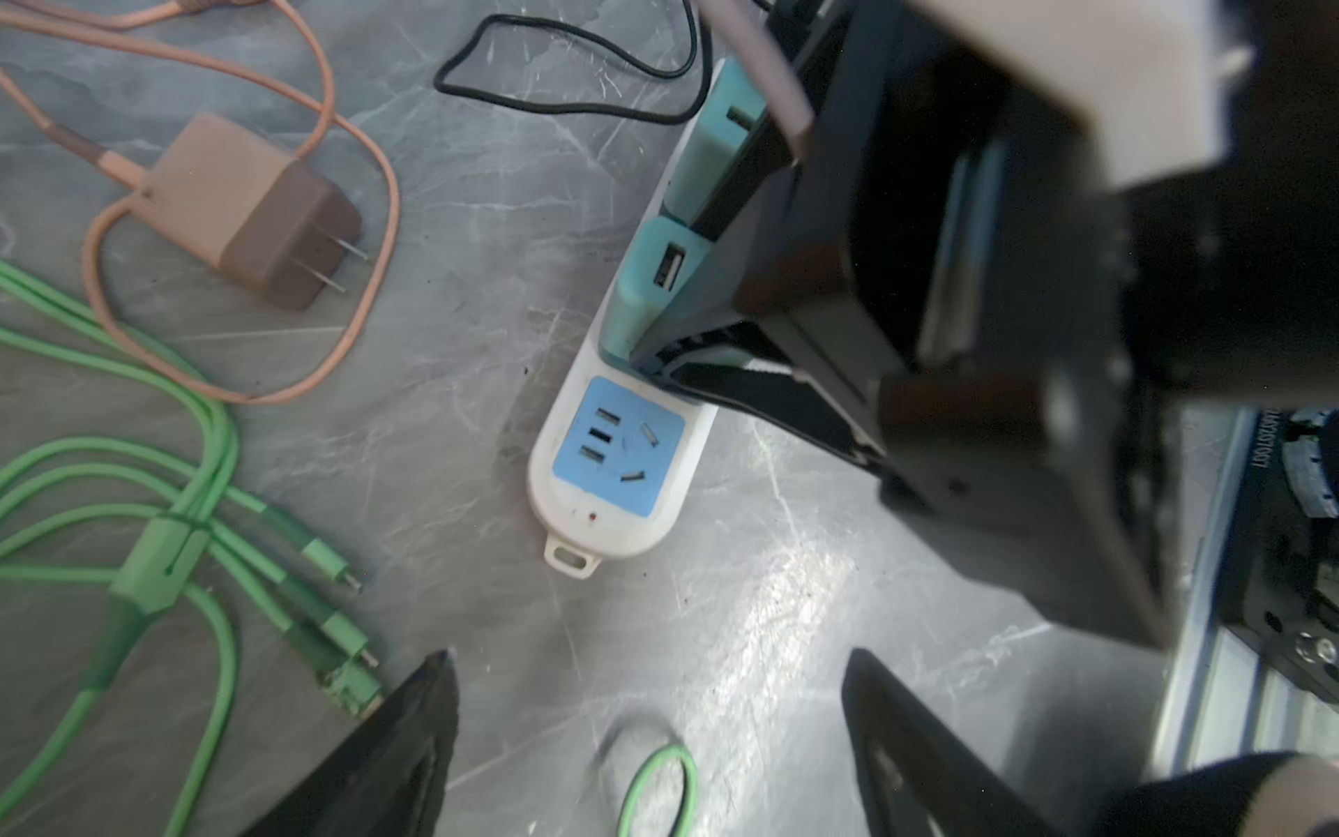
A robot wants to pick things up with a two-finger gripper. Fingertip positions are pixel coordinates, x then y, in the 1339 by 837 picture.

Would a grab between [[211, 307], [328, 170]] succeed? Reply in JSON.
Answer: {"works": true}

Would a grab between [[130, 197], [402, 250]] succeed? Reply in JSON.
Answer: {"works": true}

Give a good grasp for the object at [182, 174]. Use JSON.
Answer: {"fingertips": [[211, 313], [338, 170]]}

